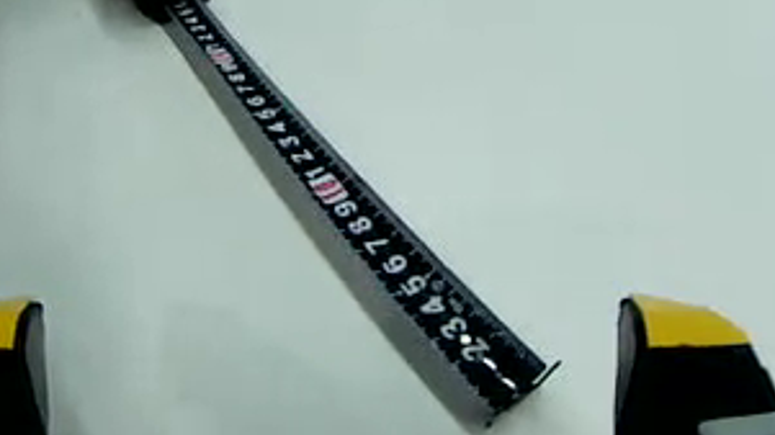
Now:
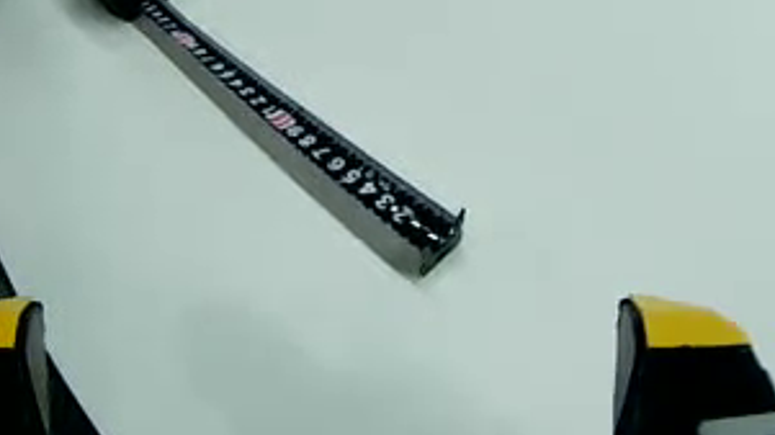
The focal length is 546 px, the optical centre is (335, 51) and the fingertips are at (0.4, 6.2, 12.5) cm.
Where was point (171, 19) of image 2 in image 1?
[207, 28]
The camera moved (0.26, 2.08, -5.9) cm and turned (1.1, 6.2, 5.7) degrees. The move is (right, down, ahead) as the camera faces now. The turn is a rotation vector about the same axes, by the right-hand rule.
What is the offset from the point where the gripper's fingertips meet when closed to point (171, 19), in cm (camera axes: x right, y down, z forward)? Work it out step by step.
Same point in image 1: (207, 28)
Lens distortion: too large to triangulate
Depth ≈ 33.9 cm
Right of the camera ≈ -10.6 cm
Down from the camera ≈ -2.1 cm
Offset = (right, down, depth) - fingertips = (-10.6, -2.1, 33.9) - (0.4, 6.2, 12.5) = (-11.0, -8.3, 21.4) cm
Would closing now pinch that exact spot? no
